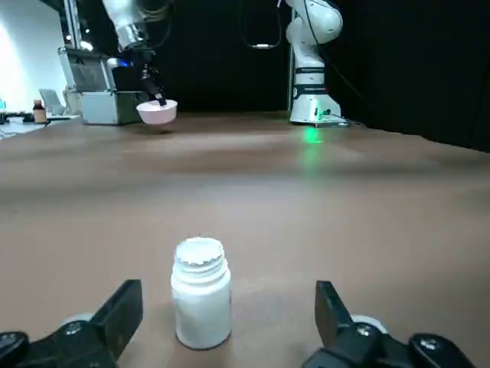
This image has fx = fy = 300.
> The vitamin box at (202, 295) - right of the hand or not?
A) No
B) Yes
A
